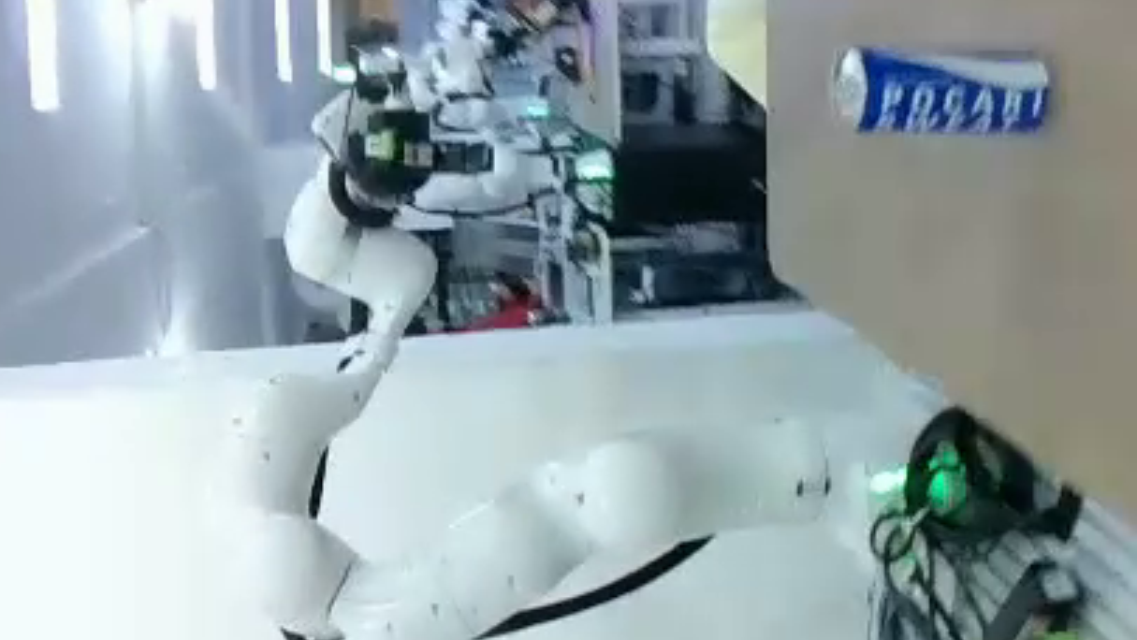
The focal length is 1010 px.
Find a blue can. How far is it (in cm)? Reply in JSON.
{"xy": [941, 91], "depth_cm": 57.6}
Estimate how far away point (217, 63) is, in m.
3.496
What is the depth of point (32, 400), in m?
1.576
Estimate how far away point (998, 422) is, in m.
0.688
